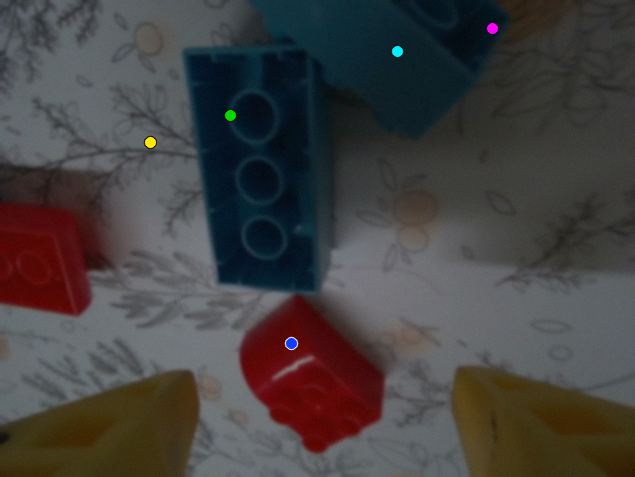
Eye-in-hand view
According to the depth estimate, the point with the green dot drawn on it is 9.5 centimeters from the camera.
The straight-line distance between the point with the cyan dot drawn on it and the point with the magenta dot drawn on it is 2.7 centimeters.
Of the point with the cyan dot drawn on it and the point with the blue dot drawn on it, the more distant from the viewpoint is the point with the blue dot drawn on it.
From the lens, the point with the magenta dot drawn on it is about 8.2 centimeters away.
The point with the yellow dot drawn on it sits 12.7 centimeters from the camera.
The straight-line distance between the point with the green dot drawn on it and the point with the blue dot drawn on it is 7.4 centimeters.
